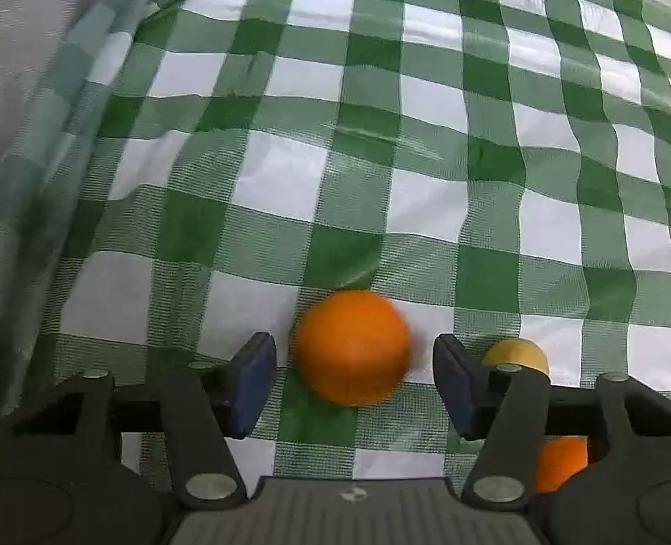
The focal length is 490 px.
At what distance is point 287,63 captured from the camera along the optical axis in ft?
0.637

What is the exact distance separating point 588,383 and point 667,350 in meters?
0.044

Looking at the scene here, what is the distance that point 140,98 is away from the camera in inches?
6.74

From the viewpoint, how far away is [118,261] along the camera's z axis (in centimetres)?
15.2

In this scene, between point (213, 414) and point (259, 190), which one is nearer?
point (213, 414)

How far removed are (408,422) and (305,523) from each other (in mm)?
95

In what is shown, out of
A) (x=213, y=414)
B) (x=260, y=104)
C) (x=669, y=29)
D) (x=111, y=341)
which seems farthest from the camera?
(x=669, y=29)

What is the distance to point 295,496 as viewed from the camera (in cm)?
6.3

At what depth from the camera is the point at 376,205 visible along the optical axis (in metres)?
0.169

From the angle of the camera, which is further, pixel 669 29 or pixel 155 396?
pixel 669 29

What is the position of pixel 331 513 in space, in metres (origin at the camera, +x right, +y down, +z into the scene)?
(-0.001, 0.031, 0.059)

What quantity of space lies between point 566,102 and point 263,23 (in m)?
0.143

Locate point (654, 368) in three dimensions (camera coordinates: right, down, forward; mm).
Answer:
(123, 40, 162)

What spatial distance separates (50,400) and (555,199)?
0.592 ft

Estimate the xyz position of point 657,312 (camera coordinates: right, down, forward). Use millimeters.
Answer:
(129, 19, 170)

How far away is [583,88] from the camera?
0.676ft

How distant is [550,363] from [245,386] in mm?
109

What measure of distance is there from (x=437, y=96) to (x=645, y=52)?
146mm

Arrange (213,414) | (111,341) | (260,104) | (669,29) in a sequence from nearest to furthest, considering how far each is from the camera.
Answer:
(213,414)
(111,341)
(260,104)
(669,29)

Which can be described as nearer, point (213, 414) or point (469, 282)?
point (213, 414)

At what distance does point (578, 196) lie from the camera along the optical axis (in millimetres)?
183

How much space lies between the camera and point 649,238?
0.181 m

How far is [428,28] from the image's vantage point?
209 mm
